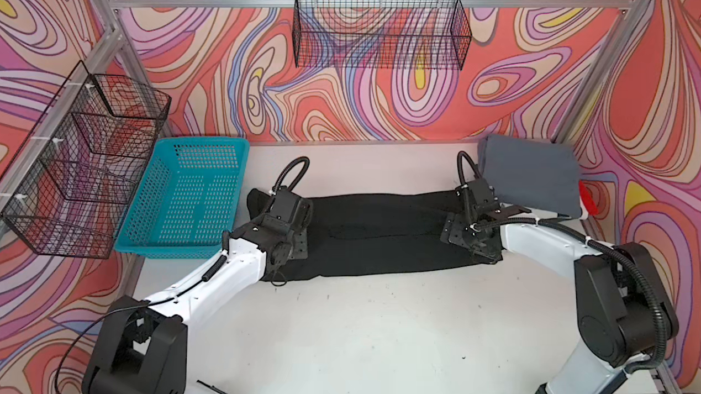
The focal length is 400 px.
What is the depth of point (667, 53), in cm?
86.2
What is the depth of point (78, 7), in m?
0.858
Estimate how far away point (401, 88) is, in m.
1.153
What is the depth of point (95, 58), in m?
0.880
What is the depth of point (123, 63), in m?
1.025
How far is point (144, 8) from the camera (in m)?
0.957
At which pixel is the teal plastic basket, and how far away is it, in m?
(182, 197), 1.112 m
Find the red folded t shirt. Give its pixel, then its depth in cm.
(587, 197), 113.0 cm
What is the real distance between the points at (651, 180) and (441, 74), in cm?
55.8
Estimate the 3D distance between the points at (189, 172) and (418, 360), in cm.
79.2
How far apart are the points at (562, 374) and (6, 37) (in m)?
1.048
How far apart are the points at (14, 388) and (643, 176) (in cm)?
130.4
